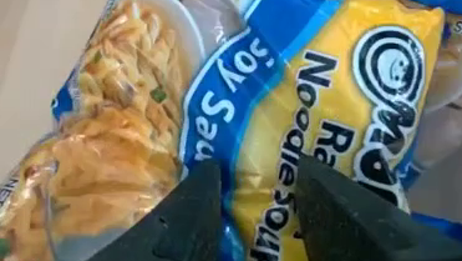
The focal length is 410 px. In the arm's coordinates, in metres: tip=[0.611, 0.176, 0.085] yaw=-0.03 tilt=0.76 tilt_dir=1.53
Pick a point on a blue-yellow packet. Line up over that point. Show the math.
Blue-yellow packet: pixel (320, 103)
Spot straight below the gripper: (256, 183)
Offset right in the picture ≈ 0.016 m
Offset up in the picture ≈ 0.019 m
Picture right, in the arm's axes = (cos(yaw), sin(yaw)) = (cos(-0.03), sin(-0.03)) = (1.000, -0.030)
Picture up, in the arm's axes = (-sin(yaw), cos(yaw)) = (0.030, 1.000)
Move = offset right · picture right + offset up · picture up = 0.016 · (1.000, -0.030) + 0.019 · (0.030, 1.000) = (0.017, 0.019) m
New position = tip + move = (0.611, 0.176) + (0.017, 0.019) = (0.628, 0.195) m
Distance to move = √(0.017² + 0.019²) = 0.025 m
Lined up before the move (within 0.02 m)? 0.025 ≥ 0.02, so no
